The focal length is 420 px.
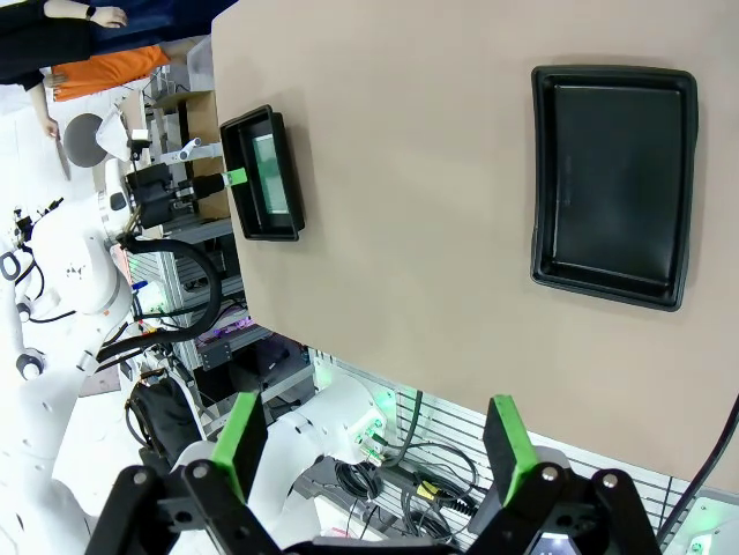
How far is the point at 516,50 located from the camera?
12.39 inches

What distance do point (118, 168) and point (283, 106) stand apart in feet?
0.820

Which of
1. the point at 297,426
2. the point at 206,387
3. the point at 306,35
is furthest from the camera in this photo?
the point at 206,387

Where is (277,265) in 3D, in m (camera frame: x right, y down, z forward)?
(-0.152, -0.042, 0.677)

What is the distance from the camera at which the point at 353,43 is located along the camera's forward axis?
1.410 ft

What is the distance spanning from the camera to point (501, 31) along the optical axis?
0.316 metres

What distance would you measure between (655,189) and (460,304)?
0.245 meters

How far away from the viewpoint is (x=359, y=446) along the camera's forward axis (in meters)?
0.804

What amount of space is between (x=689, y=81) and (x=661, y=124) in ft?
0.168

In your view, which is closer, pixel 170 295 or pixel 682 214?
pixel 682 214

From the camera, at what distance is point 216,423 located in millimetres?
1840

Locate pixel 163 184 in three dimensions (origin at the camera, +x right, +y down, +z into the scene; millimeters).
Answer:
(-297, -153, 534)

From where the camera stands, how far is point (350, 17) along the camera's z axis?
419 mm

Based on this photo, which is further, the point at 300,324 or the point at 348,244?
the point at 300,324

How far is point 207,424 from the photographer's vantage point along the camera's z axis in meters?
1.799

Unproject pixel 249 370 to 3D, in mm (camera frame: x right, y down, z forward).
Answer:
(-783, 527, 2613)

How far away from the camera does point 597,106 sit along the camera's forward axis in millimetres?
287

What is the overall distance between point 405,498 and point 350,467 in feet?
0.581

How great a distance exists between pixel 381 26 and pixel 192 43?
8.553ft

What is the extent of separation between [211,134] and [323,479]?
1.518m

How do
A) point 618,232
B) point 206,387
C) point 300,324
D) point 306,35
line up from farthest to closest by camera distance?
point 206,387, point 300,324, point 306,35, point 618,232

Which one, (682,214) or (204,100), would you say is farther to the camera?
(204,100)

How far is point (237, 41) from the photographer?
571mm
